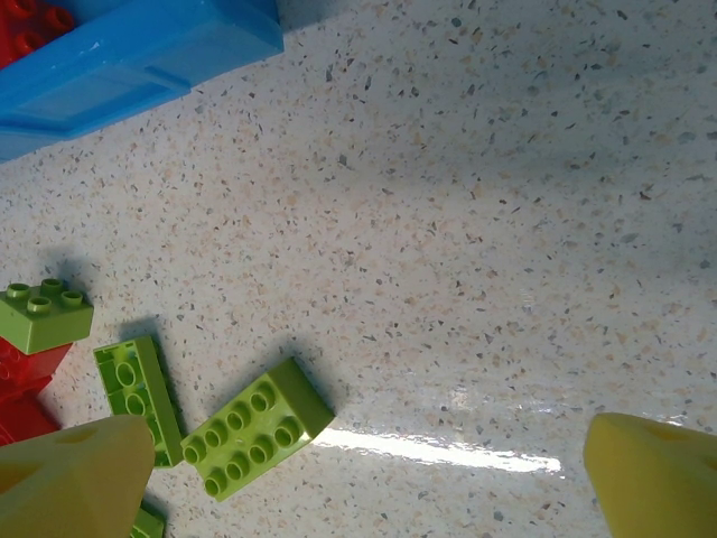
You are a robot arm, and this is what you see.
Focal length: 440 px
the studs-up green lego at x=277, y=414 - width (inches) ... 1.2
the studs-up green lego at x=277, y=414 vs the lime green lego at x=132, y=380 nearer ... studs-up green lego
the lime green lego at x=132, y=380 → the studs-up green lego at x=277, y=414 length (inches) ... 3.6
